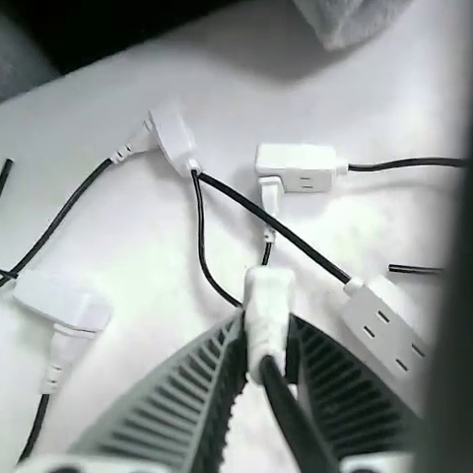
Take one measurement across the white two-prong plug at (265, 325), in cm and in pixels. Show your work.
Actual size ≈ 1.2 cm
Opposite edges: (245, 324), (288, 328)
Size in the image = √((288 - 245)² + (328 - 324)²) = 43 px
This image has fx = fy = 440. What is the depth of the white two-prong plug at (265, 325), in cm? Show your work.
Depth = focal length × actual size / size in the image = 440 × 1.2 / 43 = 12.3 cm
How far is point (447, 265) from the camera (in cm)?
22.4
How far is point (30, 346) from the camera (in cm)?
24.5
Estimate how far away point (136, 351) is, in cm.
23.5
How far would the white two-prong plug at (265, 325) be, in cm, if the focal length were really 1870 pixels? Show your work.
Depth = focal length × actual size / size in the image = 1870 × 1.2 / 43 = 52.2 cm
